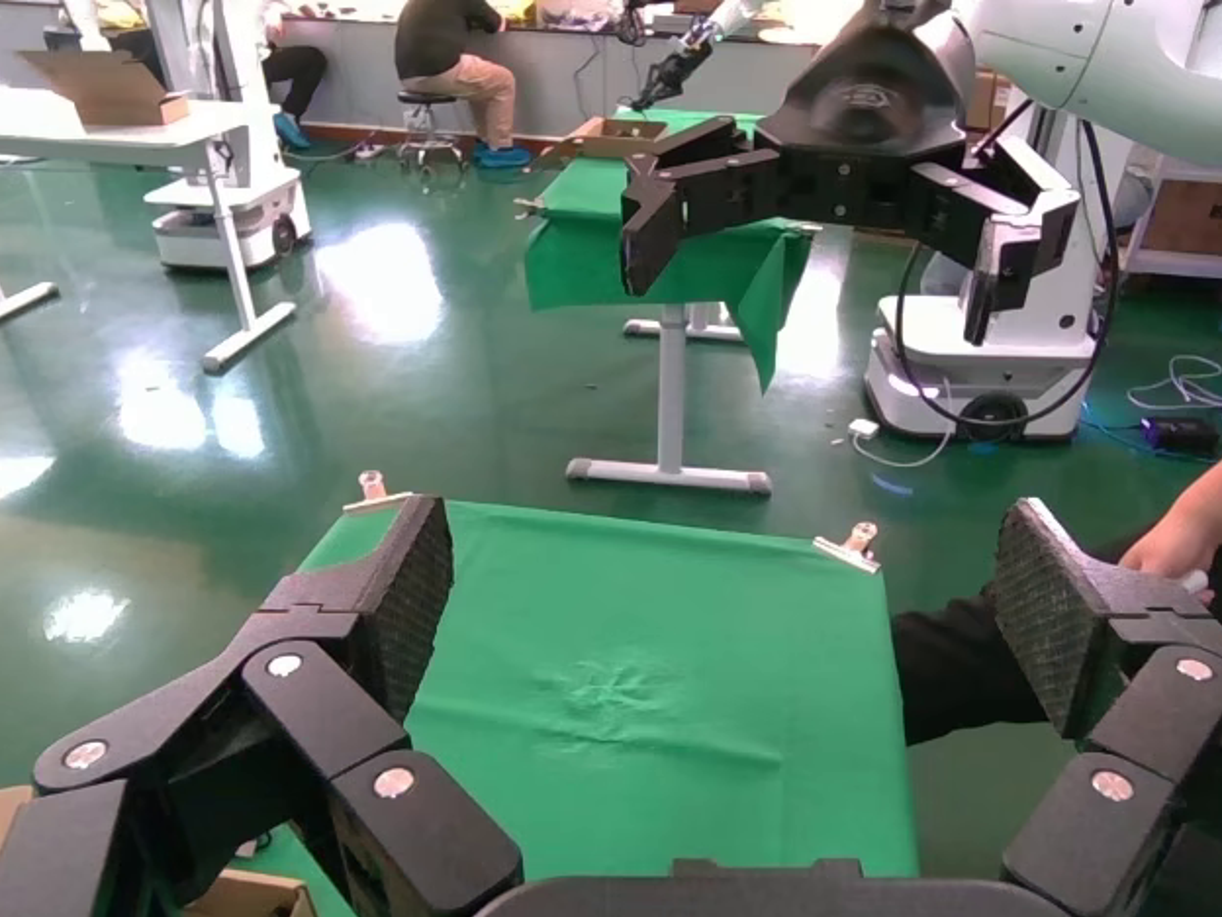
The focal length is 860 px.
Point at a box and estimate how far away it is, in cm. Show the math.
Position in the image: (112, 89)
Endpoints: (102, 51), (102, 124)
Span in pixels = 124 − 51 = 73 px
Real span ≈ 20.1 cm
Distance = focal length × real span / span in pixels = 860 × 20.1 / 73 = 236.8 cm
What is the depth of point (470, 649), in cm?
76.9
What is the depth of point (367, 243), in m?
3.754
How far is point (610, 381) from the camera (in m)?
2.794
